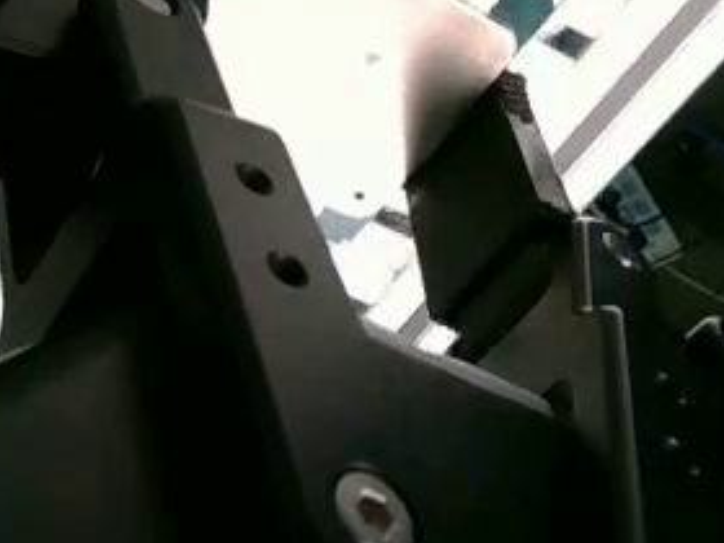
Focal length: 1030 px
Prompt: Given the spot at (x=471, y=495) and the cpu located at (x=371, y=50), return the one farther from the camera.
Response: cpu located at (x=371, y=50)

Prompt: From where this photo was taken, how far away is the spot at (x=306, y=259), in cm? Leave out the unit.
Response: 8.6

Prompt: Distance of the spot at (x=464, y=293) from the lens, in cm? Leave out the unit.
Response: 14.5

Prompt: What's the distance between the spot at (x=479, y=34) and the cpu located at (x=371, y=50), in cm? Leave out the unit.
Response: 1.5

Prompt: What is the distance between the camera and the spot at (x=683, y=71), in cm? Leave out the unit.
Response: 29.9

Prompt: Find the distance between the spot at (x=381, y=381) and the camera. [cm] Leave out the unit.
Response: 8.0

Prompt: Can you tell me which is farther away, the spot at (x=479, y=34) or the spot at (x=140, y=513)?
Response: spot at (x=479, y=34)

